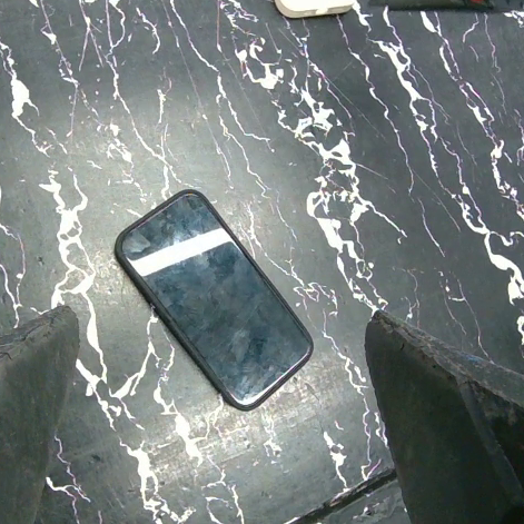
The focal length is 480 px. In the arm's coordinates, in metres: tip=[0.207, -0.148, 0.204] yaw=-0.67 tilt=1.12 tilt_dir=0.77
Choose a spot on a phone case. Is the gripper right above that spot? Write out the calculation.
Phone case: at (186, 193)
Going straight down, the gripper lands at: (148, 346)
Offset right in the picture: about 0.022 m
Offset up in the picture: about 0.108 m
Picture right, in the arm's axes = (cos(yaw), sin(yaw)) = (cos(-0.67), sin(-0.67)) = (0.784, -0.621)
Picture up, in the arm's axes = (-sin(yaw), cos(yaw)) = (0.621, 0.784)
Move = offset right * picture right + offset up * picture up = 0.022 * (0.784, -0.621) + 0.108 * (0.621, 0.784) = (0.084, 0.071) m
New position = tip + move = (0.207, -0.148) + (0.084, 0.071) = (0.291, -0.077) m
Length of the move = sqrt(0.084^2 + 0.071^2) = 0.110 m
Lined up (within 0.02 m)? 0.110 >= 0.02, so no
